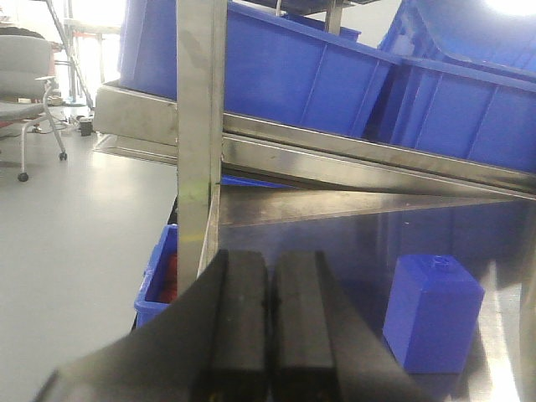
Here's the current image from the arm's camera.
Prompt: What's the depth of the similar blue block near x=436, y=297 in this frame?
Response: 11.0 inches

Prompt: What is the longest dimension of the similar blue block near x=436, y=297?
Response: 3.4 inches

